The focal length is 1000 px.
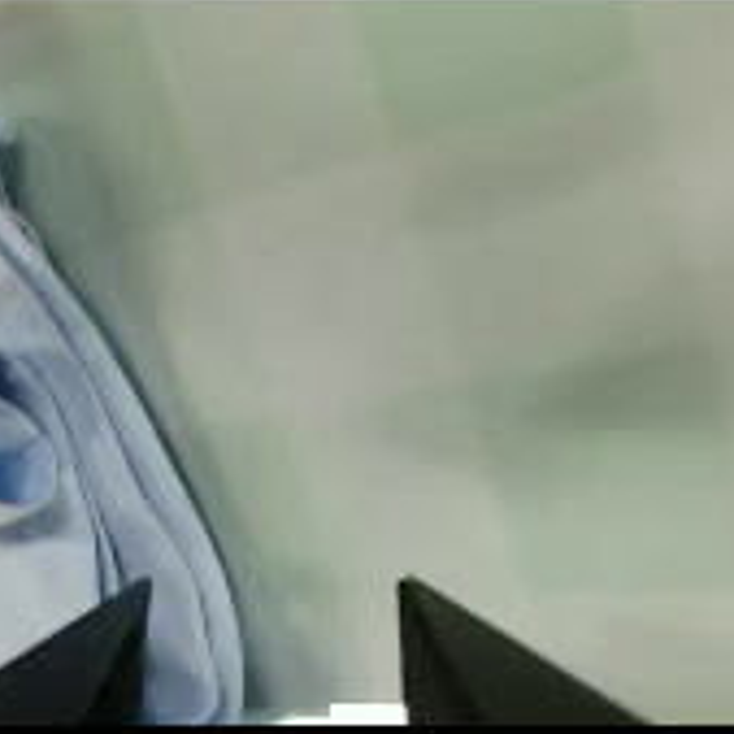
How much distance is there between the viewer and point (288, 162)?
7.68 inches

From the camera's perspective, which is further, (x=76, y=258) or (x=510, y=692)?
(x=76, y=258)

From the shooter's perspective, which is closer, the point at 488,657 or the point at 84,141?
the point at 488,657

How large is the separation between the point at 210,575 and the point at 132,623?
7.7 centimetres

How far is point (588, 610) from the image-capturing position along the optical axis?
0.664 feet

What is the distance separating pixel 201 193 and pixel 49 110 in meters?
0.042

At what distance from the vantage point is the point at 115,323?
23.3 cm

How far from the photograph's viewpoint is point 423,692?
177mm

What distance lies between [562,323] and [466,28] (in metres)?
0.053

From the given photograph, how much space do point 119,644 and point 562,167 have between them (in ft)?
0.354

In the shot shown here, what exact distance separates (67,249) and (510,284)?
108 mm

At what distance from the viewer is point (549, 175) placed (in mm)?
174

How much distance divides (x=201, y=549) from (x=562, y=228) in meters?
0.119

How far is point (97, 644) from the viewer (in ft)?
0.501

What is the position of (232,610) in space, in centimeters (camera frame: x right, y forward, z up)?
(-3.4, 24.6, -6.1)

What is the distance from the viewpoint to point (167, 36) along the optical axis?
0.646 ft

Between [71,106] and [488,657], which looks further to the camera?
[71,106]

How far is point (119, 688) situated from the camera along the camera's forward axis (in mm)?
159

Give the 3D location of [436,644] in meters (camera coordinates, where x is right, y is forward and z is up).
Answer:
(0.012, 0.166, -0.046)

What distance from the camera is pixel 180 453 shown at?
23.8 cm

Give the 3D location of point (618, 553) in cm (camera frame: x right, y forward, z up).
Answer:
(4.8, 19.5, -3.6)
